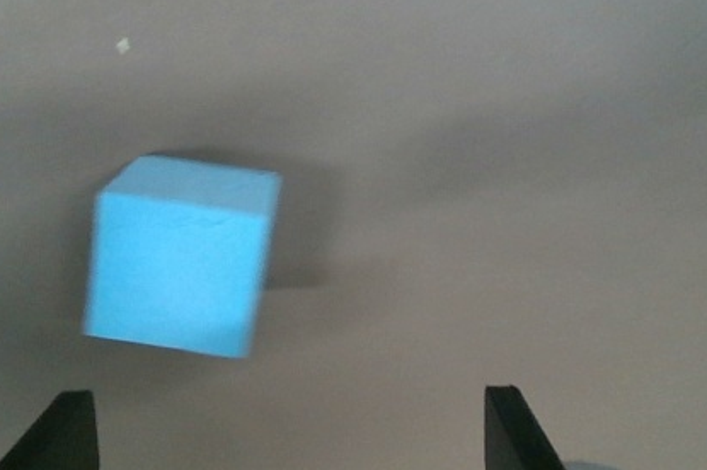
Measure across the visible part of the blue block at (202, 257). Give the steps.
Physical size ≈ 6.0 cm
Edge pixels: (93, 240), (265, 267)
Size in the image = √((265 - 93)² + (267 - 240)²) = 174 px
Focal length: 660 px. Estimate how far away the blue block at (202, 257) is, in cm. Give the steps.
Depth = focal length × physical size / size in the image = 660 × 6.0 / 174 = 22.8 cm
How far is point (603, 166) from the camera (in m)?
0.30
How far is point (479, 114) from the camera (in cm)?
29.0
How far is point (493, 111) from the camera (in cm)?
29.0
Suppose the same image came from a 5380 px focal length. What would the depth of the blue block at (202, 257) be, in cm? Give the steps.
Depth = focal length × physical size / size in the image = 5380 × 6.0 / 174 = 185.5 cm
